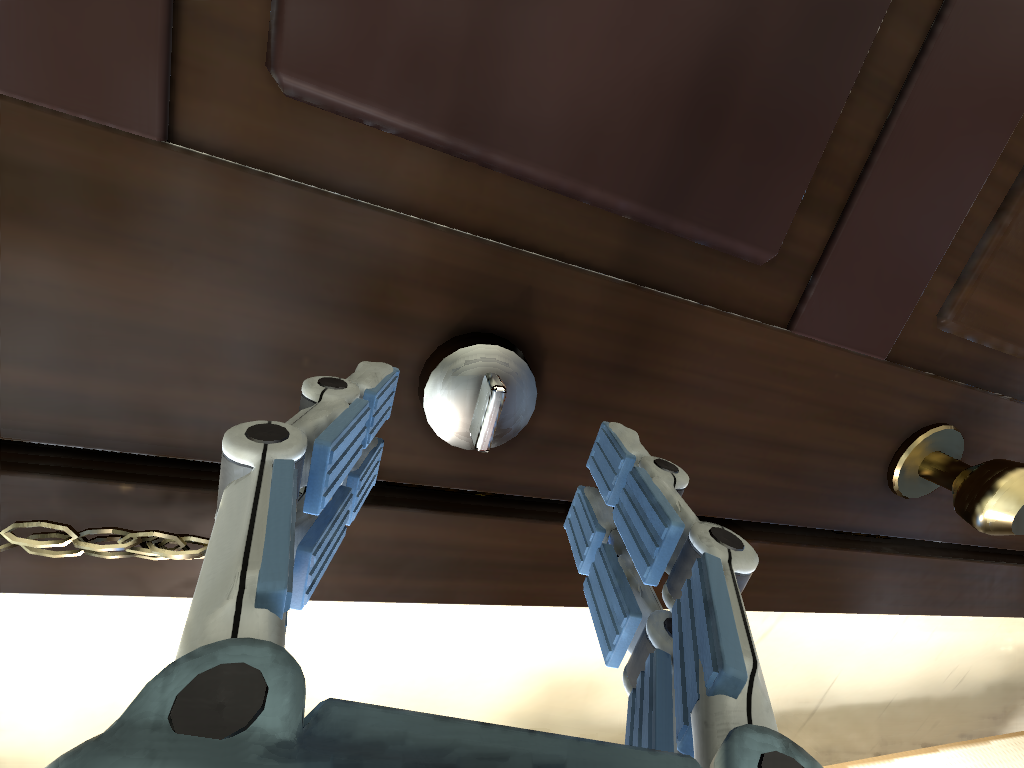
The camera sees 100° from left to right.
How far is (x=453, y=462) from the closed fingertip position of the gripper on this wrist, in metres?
0.10

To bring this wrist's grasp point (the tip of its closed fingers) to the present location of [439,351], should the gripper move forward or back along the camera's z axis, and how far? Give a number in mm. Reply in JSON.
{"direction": "forward", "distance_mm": 66}

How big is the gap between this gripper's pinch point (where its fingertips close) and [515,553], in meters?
0.13

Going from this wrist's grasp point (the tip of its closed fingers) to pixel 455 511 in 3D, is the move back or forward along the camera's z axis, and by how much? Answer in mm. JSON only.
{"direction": "forward", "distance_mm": 93}

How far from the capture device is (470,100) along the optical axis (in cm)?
18.0

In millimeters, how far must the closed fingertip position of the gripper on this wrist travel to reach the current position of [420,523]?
107

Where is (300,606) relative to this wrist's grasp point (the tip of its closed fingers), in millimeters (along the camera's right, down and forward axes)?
(-43, 23, -42)

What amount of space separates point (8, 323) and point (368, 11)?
189 millimetres

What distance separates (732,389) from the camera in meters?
0.27

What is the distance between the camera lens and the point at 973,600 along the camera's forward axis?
0.41 m

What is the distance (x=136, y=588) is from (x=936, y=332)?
0.51 meters

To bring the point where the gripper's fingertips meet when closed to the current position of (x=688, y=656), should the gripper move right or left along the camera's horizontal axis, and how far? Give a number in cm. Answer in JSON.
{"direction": "right", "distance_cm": 4.0}

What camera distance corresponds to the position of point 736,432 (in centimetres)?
28.4

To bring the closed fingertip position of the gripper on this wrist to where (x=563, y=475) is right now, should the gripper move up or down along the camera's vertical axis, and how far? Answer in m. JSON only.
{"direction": "down", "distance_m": 0.026}

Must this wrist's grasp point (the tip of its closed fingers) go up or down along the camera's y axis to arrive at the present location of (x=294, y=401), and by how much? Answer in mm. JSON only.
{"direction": "up", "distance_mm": 22}

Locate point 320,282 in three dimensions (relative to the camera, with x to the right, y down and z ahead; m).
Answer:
(-0.087, -0.046, 0.193)

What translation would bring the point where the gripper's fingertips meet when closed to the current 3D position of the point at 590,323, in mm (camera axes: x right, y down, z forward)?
(51, -63, 86)

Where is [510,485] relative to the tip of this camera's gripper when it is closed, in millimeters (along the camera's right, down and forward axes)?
(8, 30, 112)

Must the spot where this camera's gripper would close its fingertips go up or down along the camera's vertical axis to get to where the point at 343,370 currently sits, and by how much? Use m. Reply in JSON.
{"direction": "up", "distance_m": 0.037}

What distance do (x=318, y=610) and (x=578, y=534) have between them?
0.19m
